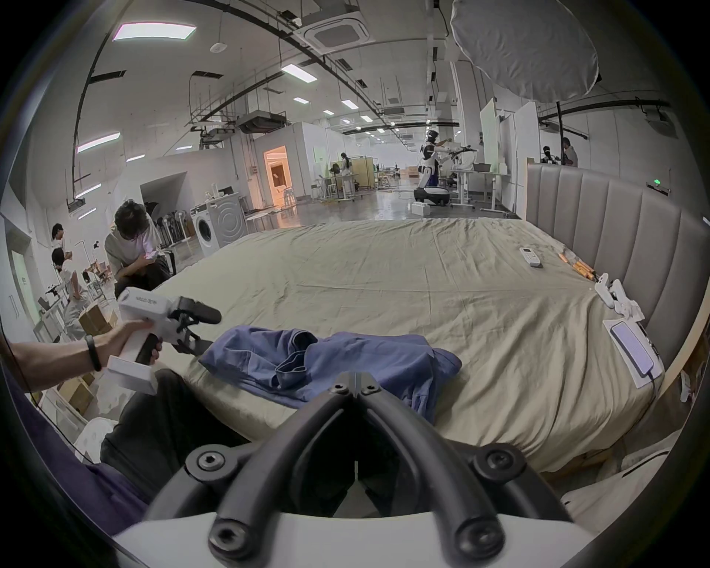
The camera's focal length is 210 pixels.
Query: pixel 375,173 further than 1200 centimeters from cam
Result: No.
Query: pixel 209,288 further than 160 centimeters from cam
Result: No.
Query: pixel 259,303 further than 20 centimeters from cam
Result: Yes.
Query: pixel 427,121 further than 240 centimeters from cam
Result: Yes.
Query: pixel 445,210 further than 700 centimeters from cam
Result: No.
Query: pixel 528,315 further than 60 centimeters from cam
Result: No.
